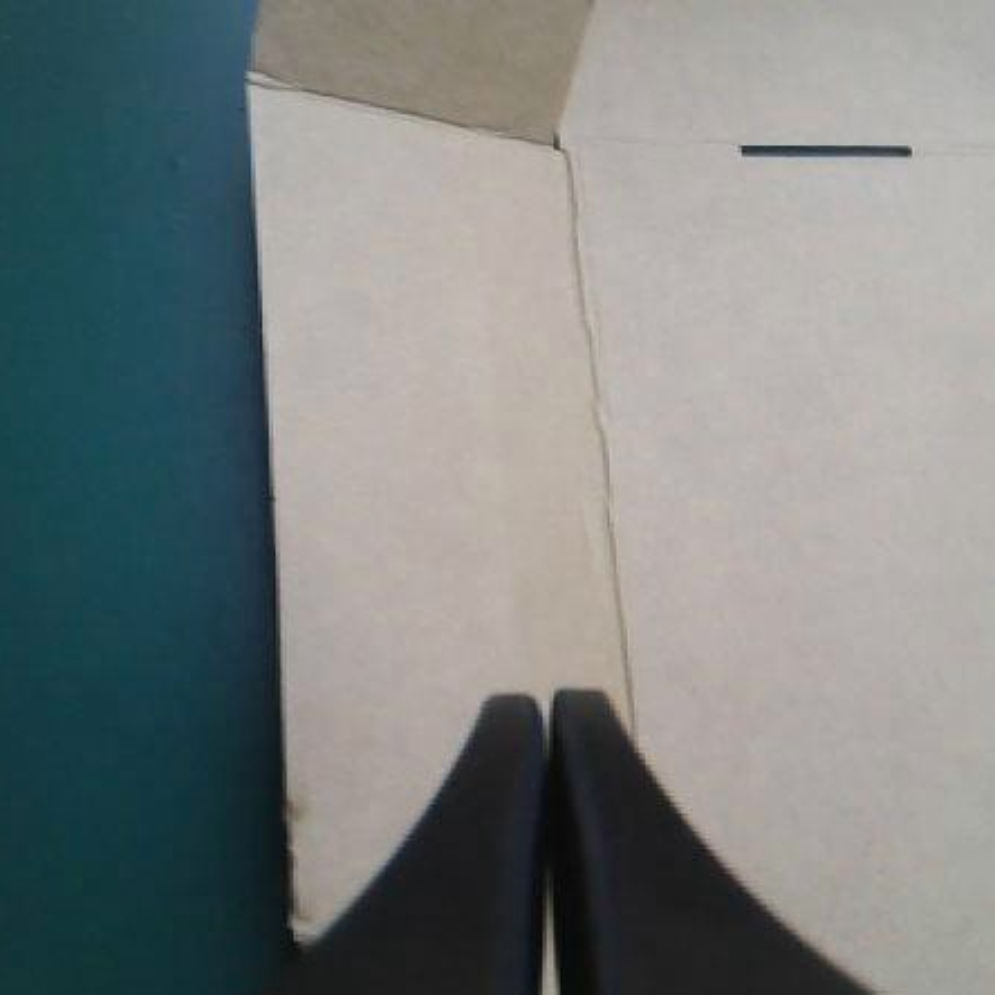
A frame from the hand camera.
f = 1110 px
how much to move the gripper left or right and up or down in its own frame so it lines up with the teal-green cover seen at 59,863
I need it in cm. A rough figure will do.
left by 12 cm; down by 11 cm
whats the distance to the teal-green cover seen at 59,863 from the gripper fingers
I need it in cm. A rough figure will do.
21 cm
